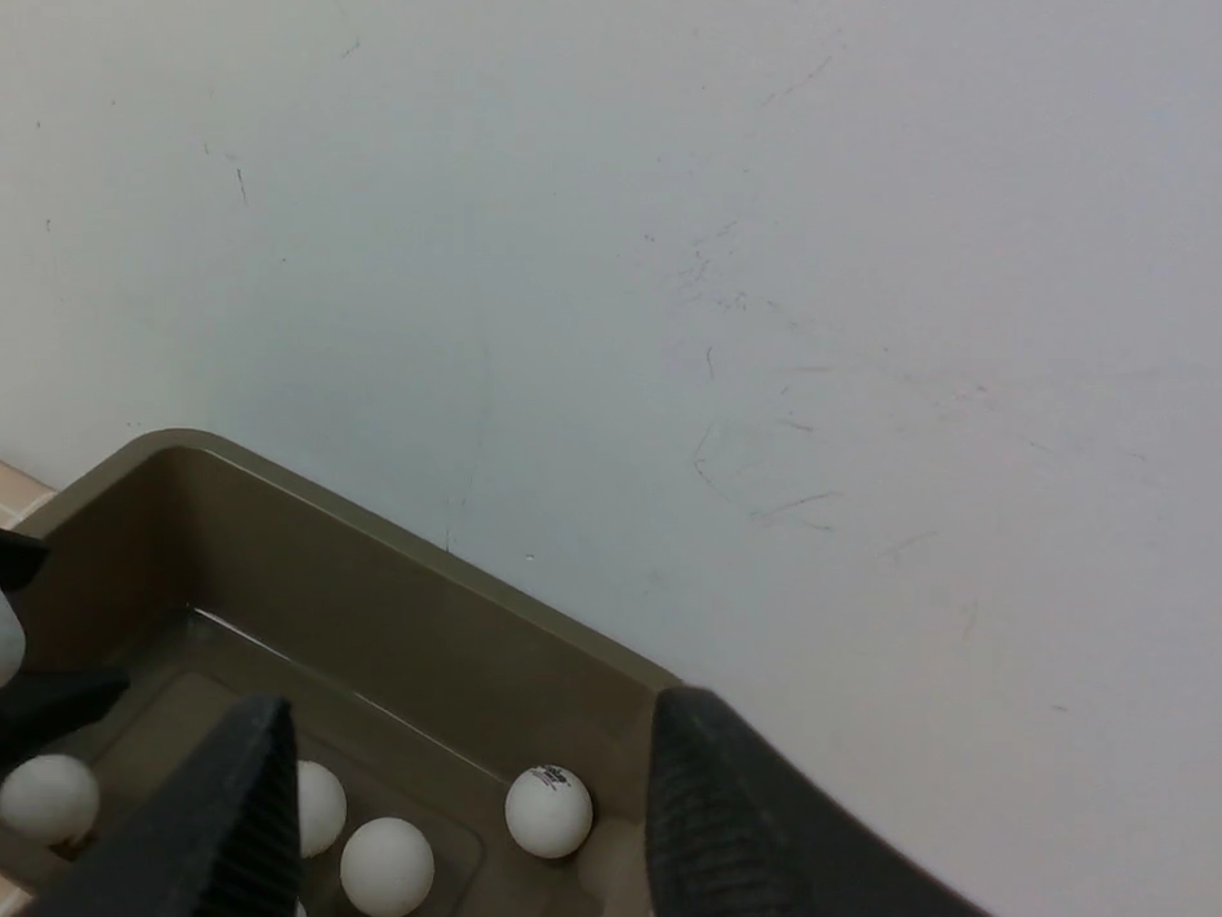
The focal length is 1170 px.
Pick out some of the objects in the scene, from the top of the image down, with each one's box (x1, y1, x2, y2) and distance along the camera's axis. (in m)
brown plastic bin: [16, 431, 678, 917]; 0.602 m
white ball: [504, 766, 592, 859]; 0.526 m
white ball: [340, 817, 434, 917]; 0.488 m

